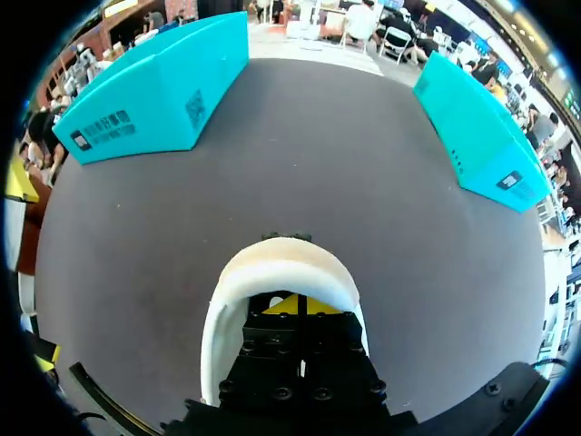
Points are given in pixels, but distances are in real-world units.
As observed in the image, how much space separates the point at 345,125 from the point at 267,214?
0.574 ft

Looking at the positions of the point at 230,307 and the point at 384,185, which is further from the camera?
the point at 384,185

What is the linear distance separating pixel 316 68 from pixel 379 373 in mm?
527

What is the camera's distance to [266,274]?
6.5cm

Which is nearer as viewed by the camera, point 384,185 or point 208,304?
point 208,304

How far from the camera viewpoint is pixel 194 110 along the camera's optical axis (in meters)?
0.181

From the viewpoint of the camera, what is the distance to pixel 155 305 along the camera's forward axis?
0.456 feet

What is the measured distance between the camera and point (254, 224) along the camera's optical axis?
0.182 m

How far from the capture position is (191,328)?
13.8 centimetres

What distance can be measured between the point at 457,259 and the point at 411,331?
0.119m

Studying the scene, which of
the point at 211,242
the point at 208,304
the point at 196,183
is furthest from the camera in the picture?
the point at 196,183

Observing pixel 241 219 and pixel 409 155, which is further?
pixel 409 155

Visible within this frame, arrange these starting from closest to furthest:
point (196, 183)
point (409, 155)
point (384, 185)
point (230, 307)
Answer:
1. point (230, 307)
2. point (196, 183)
3. point (384, 185)
4. point (409, 155)

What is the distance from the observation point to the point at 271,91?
26.6 cm

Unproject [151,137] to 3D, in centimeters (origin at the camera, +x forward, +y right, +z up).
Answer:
(17.4, -20.1, 11.4)

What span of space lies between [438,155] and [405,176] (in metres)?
0.118

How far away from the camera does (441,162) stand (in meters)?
0.251

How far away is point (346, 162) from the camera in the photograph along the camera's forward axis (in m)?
0.221

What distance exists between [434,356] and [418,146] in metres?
0.307

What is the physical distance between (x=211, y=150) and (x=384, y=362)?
314 mm

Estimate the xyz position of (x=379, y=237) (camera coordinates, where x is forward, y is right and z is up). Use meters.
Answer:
(0.191, 0.080, -0.015)

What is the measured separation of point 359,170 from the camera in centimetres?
21.9

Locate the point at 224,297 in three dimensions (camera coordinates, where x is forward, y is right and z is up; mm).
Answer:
(67, -31, -29)
